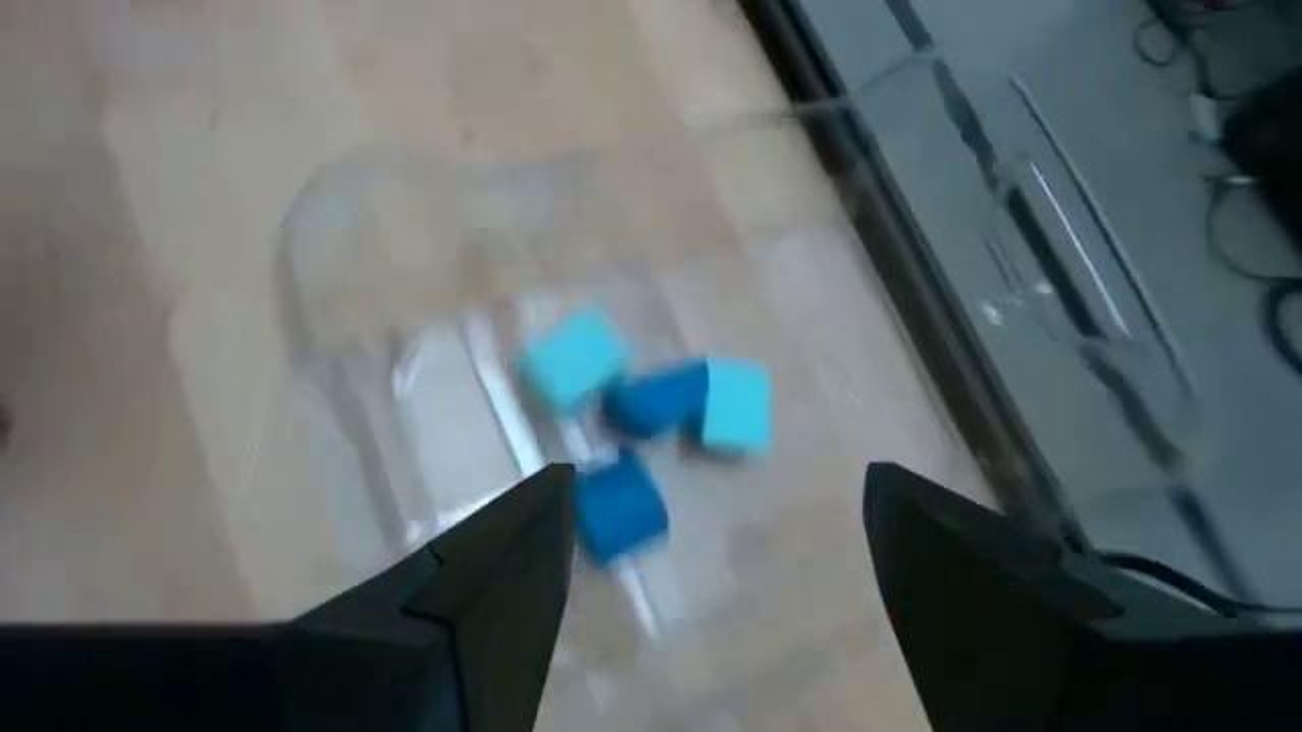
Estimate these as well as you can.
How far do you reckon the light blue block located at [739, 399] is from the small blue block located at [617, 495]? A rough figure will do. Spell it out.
six centimetres

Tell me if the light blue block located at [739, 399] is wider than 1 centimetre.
yes

